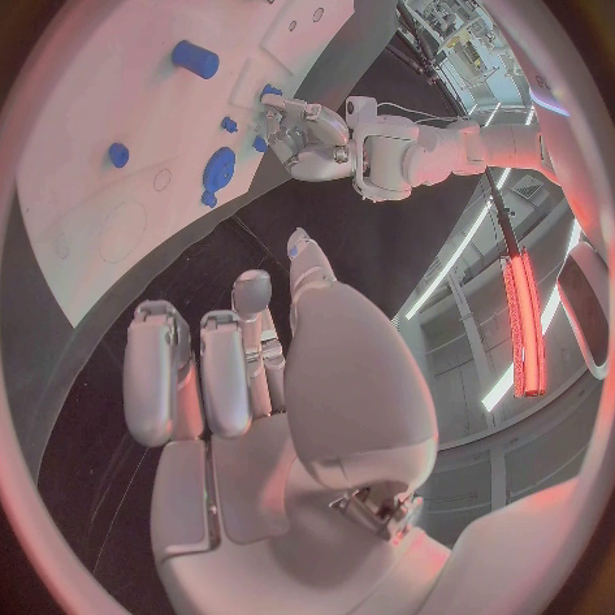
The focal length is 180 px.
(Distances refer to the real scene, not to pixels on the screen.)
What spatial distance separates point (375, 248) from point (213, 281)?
3.241 ft

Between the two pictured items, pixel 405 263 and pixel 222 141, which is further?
pixel 405 263

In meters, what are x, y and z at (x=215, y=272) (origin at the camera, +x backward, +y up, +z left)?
(-0.724, 0.128, 0.418)

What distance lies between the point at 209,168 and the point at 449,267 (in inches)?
105.79

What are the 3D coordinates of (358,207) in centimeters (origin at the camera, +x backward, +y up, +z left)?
(-100.1, 49.8, -31.8)

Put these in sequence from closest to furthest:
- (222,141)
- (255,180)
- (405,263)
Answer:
(222,141) < (255,180) < (405,263)

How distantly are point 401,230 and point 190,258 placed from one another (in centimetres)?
124.6

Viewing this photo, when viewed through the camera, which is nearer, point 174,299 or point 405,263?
point 174,299

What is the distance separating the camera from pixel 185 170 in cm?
15.9

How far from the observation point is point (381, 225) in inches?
41.40

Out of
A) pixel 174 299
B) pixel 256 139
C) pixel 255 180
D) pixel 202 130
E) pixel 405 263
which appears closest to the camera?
pixel 202 130

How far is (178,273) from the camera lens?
598mm

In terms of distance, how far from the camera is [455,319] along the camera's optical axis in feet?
6.948

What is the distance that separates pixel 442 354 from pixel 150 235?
10.273 feet

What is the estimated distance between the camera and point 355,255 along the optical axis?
3.685 ft

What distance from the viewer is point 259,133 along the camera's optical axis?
0.816 feet

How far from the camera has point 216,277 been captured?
2.389 feet

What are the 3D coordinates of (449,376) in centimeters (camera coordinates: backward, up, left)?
(-208.2, -83.2, -215.5)

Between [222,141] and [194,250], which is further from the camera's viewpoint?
[194,250]

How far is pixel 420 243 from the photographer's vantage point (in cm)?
110.1

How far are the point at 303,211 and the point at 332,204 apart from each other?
176 millimetres

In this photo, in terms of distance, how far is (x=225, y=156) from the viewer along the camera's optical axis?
0.656 ft

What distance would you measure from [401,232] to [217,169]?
119.1 cm
